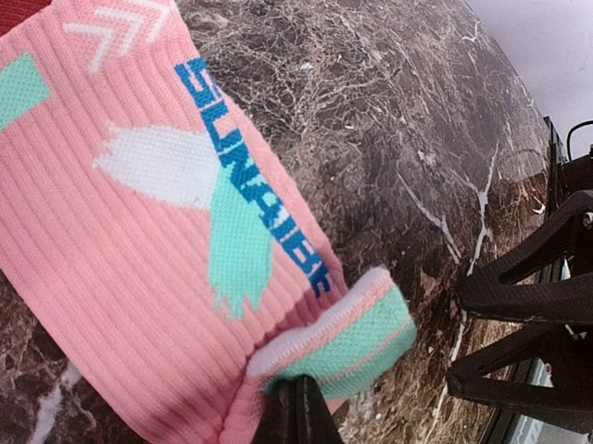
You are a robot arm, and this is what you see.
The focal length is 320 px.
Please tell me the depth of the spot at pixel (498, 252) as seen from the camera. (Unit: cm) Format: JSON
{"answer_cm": 20.8}
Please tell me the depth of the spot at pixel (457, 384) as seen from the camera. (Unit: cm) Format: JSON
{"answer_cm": 10.5}
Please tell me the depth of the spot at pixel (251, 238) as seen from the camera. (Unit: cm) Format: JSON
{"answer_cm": 9.8}
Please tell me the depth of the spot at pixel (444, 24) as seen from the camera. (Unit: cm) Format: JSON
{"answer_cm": 28.9}
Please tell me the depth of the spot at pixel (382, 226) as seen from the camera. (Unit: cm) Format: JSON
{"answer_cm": 15.2}
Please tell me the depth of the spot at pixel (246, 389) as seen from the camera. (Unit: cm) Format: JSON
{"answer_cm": 8.8}
